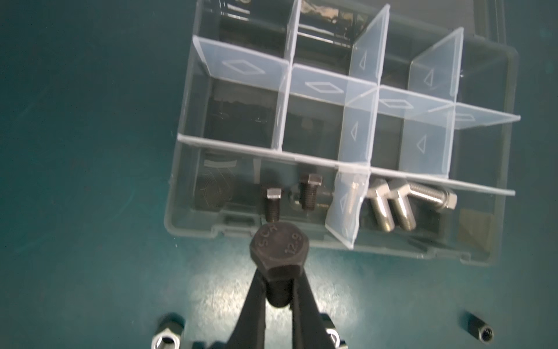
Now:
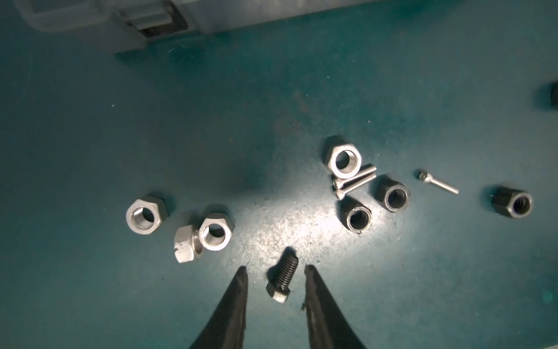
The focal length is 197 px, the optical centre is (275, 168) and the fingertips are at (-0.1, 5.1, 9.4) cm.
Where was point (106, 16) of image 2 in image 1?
[216, 233]
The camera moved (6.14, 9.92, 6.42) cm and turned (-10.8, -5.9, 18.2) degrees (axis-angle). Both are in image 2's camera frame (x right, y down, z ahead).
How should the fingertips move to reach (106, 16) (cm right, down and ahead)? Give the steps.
Match in image 1: (216, 233)
Lens distortion: small
Corrected for the turn = (216, 233) rotated by (10.8, 5.9, -18.2) degrees = (255, 204)
Shift in y = 204 - 16 = 188 px
Pixels from centre = 204 - 168 = 36 px
Depth = (focal length * move down - pixels from centre * move ahead) / shift = (197 * 9.92 - 36 * 6.42) / 188 = (1954.24 - 231.12) / 188 = 1723.12 / 188 = 9.2 cm
Right of the camera ≈ -7.9 cm
Down from the camera ≈ -6.6 cm
Offset = (right, down, depth) - fingertips = (-7.9, -6.6, 9.2) - (-0.1, 5.1, 9.4) = (-7.8, -11.7, -0.2) cm
Between the fingers? no
